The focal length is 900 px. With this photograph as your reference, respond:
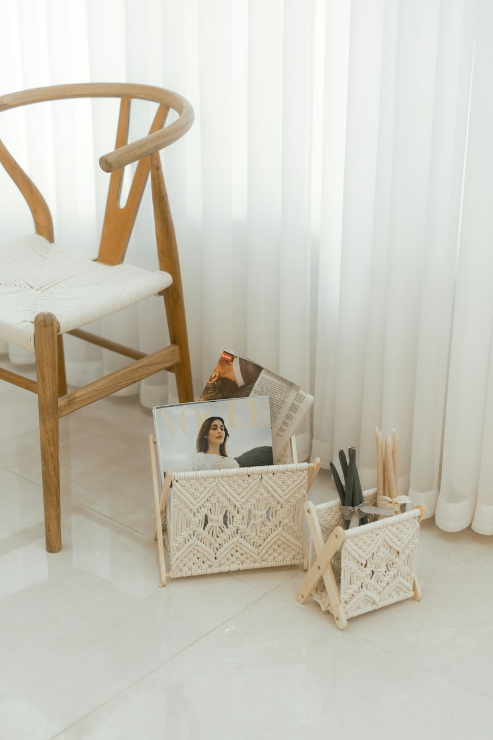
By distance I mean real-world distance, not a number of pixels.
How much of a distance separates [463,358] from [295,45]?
633 millimetres

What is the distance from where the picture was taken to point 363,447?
1756mm

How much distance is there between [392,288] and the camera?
5.25ft

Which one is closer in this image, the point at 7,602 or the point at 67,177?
the point at 7,602

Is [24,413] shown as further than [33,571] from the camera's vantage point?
Yes

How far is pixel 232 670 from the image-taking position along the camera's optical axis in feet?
4.37

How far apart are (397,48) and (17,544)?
1.08m

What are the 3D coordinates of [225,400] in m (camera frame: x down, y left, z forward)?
(0.05, 0.04, 1.54)

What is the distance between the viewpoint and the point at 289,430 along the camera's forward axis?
159cm

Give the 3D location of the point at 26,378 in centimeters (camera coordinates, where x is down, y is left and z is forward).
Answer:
(2, 39, 160)

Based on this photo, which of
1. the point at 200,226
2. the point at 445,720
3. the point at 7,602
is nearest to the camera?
the point at 445,720

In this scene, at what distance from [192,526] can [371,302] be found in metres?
0.52

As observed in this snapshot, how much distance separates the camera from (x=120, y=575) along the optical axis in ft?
5.06

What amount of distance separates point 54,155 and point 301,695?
1.33 meters

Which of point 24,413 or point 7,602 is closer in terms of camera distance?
point 7,602

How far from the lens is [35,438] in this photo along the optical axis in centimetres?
198

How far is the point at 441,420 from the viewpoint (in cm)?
164

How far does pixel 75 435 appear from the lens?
6.58 feet

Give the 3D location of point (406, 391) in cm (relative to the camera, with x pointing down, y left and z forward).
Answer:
(4, -30, 166)

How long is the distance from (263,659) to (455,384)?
56 centimetres

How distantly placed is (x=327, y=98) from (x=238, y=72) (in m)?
0.24

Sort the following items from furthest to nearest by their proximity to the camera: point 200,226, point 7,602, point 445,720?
point 200,226 → point 7,602 → point 445,720

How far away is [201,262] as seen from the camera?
1.97 m
